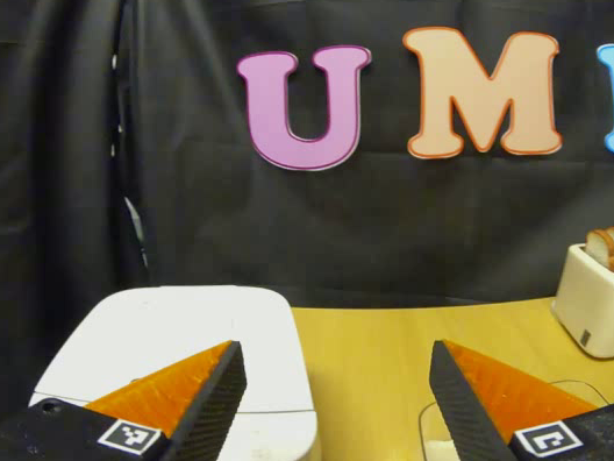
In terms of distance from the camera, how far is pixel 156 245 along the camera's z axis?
0.85m

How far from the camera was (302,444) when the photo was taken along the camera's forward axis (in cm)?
19.4

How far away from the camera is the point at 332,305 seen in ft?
2.84

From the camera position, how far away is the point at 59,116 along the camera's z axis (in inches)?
24.53

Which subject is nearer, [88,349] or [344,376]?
[88,349]

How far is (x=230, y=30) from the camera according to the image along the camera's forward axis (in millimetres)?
737

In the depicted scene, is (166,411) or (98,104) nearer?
(166,411)

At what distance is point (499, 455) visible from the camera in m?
0.07

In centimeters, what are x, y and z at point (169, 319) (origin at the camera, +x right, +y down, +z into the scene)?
(-14.4, 10.7, 36.2)

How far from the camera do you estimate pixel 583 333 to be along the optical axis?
46.2 cm

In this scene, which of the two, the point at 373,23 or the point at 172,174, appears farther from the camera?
the point at 172,174

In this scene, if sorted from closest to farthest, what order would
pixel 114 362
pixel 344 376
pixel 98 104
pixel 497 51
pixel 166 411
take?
pixel 166 411 → pixel 114 362 → pixel 344 376 → pixel 497 51 → pixel 98 104

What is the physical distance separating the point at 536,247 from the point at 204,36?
0.94 meters

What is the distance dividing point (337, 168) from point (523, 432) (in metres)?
0.73

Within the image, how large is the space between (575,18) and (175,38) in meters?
0.92

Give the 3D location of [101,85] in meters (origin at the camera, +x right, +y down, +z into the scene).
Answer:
(-0.480, -0.355, 0.700)

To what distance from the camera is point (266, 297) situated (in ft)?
1.34

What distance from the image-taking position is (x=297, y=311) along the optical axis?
0.73 m

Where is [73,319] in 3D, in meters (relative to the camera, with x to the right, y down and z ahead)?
(-0.513, 0.235, 0.686)

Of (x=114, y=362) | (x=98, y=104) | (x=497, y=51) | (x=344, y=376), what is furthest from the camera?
(x=98, y=104)

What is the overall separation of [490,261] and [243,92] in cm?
70.2

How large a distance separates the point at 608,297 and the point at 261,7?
0.93m

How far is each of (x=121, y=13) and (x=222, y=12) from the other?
0.886 feet
